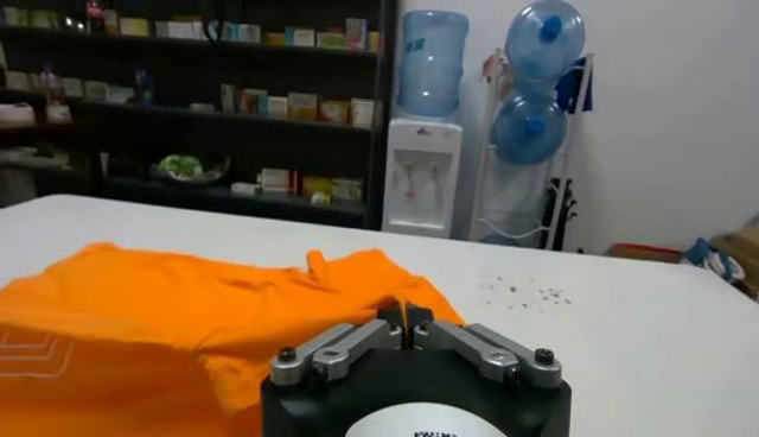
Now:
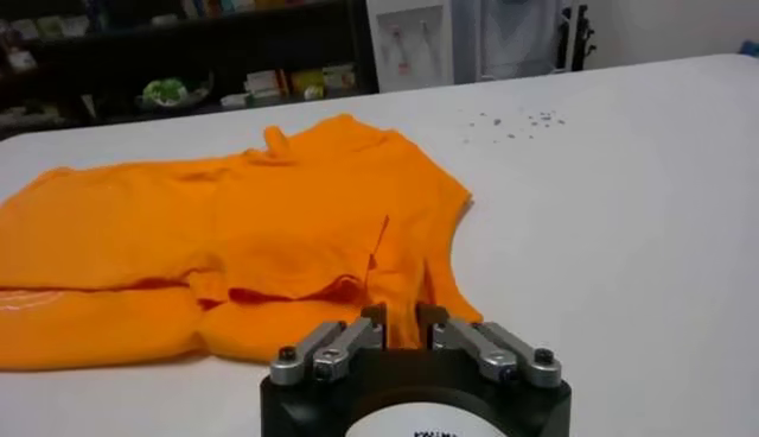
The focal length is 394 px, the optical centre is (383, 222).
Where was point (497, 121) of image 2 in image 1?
[513, 289]
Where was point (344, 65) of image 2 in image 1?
[353, 181]
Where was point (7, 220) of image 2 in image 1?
[51, 288]
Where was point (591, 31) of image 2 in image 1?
[573, 201]
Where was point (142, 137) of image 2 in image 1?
[183, 225]
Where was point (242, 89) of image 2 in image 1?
[254, 180]
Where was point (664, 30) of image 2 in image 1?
[633, 213]
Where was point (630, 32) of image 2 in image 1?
[605, 208]
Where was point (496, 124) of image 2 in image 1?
[512, 291]
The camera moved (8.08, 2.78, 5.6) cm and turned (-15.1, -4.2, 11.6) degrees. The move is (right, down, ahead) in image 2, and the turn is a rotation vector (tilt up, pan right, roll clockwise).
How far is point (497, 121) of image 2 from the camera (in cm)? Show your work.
Same point in image 1: (513, 289)
Lens distortion: small
Corrected for the turn = (513, 289) rotated by (15.1, 4.2, -11.6) degrees = (546, 154)
Parallax in x = 546 - 497 = 49 px
Pixels from centre = 546 - 383 = 163 px
Depth = (focal length * move right - pixels from centre * move ahead) / parallax = (394 * 8.08 - 163 * 5.6) / 49 = (3183.52 - 912.8) / 49 = 2270.72 / 49 = 46.3 cm
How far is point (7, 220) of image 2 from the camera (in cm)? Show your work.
Same point in image 1: (51, 288)
Lens distortion: small
Corrected for the turn = (51, 288) rotated by (15.1, 4.2, -11.6) degrees = (114, 241)
Parallax in x = 114 - 7 = 107 px
Pixels from centre = 114 - 383 = -269 px
Depth = (focal length * move right - pixels from centre * move ahead) / parallax = (394 * 8.08 - (-269) * 5.6) / 107 = (3183.52 - (-1506.4)) / 107 = 4689.92 / 107 = 43.8 cm
